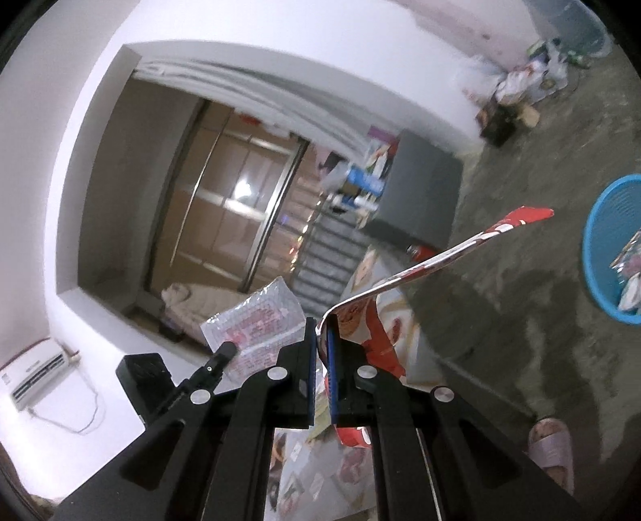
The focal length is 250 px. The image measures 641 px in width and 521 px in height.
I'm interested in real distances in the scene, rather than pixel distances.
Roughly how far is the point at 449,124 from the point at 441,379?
4.194ft

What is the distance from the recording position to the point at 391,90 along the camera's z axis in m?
0.99

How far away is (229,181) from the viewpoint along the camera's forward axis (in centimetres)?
261.8

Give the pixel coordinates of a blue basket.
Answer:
(605, 248)

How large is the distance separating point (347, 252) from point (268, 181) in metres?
1.17

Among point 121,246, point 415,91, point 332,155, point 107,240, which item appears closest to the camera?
point 415,91

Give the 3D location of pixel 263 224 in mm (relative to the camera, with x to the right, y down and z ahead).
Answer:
(-629, -393, 2667)

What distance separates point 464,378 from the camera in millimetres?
674

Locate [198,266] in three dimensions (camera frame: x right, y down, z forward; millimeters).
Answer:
(-1488, 68, 2794)

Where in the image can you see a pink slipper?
[552, 446]

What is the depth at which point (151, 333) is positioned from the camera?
164.5cm

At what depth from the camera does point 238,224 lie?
270.9cm

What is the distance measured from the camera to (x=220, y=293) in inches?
94.08

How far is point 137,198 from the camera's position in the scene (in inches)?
90.54

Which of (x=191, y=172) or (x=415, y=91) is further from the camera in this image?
(x=191, y=172)

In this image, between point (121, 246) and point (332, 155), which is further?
point (121, 246)

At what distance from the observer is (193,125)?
8.178 feet

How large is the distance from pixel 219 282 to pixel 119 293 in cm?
136.7

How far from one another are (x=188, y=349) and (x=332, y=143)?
1853mm
